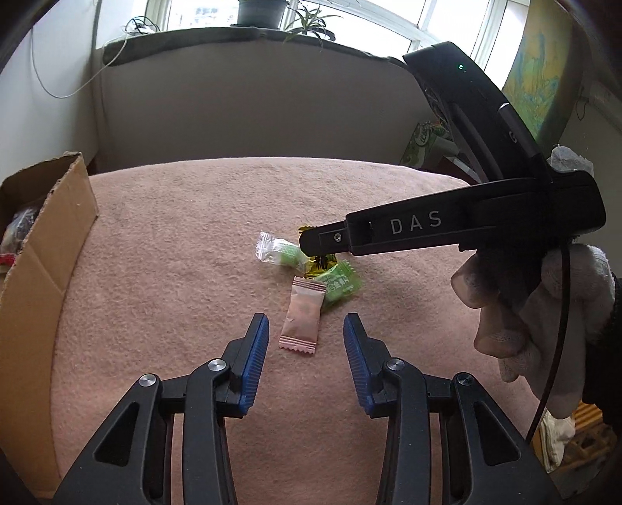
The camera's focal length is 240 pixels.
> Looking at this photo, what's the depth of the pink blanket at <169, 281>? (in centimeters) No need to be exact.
14 cm
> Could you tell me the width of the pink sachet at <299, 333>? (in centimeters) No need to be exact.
2 cm
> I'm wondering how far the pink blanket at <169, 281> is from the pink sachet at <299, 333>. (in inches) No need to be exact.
4 in
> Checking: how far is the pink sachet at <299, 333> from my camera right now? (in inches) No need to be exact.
5 in
